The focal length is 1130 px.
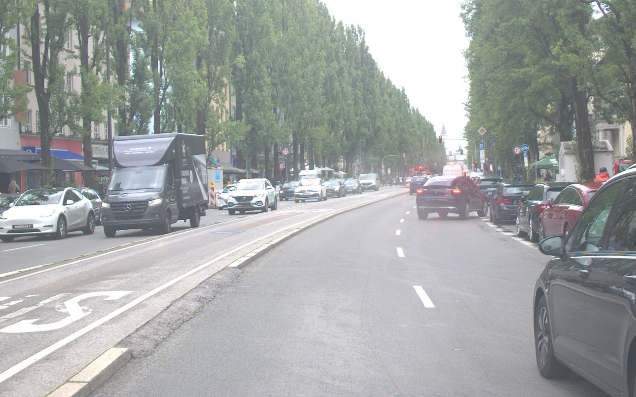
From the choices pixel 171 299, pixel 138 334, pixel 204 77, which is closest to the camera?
pixel 138 334

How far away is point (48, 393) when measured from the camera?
7550mm

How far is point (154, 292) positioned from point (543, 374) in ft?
23.8

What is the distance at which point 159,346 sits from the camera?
10120 millimetres

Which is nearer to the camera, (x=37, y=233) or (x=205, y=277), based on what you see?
(x=205, y=277)

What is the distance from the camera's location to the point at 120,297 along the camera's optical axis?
1439 cm

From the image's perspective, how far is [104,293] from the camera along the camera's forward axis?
15.0 meters

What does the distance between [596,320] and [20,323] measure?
6.98 m

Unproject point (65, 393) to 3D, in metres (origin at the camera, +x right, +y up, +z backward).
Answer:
(-1.67, -1.32, -7.56)

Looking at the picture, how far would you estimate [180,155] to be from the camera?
36041 mm

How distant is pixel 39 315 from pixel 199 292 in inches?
93.7

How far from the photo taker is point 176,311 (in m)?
12.5

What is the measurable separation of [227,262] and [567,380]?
40.3ft

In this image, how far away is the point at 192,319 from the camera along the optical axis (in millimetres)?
12192

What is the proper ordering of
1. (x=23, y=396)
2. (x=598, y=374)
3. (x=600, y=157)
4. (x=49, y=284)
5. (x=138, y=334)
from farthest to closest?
1. (x=600, y=157)
2. (x=49, y=284)
3. (x=138, y=334)
4. (x=23, y=396)
5. (x=598, y=374)

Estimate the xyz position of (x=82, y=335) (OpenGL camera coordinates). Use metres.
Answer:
(-2.18, -1.31, -10.61)

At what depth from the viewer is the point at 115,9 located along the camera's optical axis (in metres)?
62.3

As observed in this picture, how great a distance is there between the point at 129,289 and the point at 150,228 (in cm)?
1948

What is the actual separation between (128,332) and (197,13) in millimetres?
70126

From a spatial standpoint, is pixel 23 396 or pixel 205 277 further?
pixel 205 277

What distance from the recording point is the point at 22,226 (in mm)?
34701

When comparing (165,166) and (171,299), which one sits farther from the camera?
(165,166)

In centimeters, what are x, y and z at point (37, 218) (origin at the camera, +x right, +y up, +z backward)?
(-846, -72, -3456)
